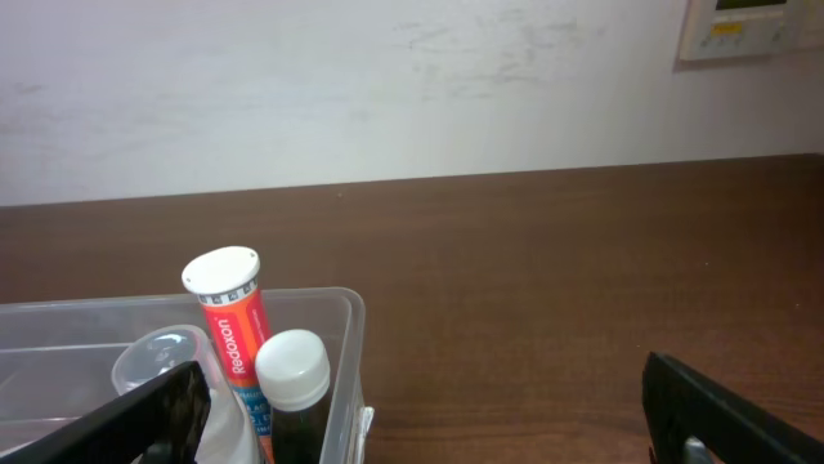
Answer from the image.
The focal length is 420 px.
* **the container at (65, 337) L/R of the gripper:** Left
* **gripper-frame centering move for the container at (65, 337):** Left 8 in / down 4 in
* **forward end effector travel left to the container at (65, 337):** 5 in
